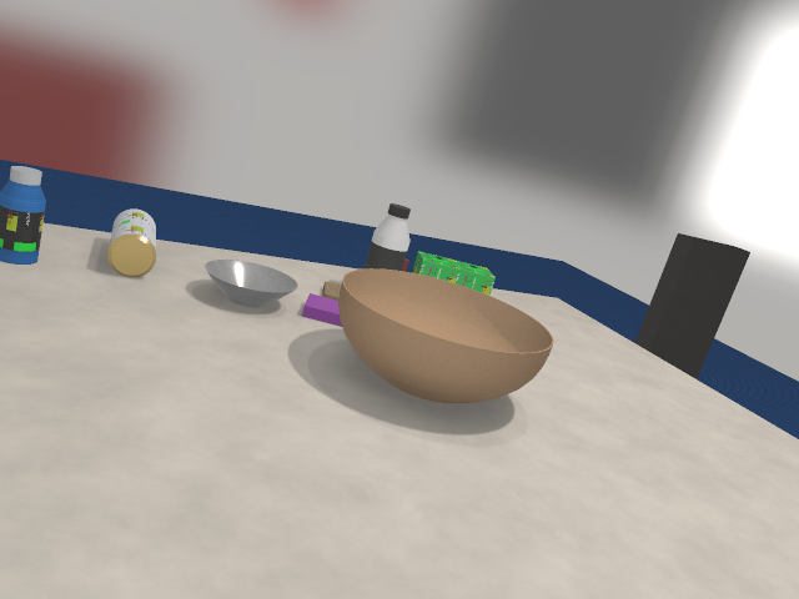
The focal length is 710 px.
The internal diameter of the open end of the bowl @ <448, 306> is 229 millimeters.
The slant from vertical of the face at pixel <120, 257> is 0 degrees.
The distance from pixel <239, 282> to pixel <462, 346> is 364 millimeters.
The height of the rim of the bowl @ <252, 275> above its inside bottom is 30 millimeters.
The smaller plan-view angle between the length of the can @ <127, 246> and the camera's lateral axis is 71 degrees.
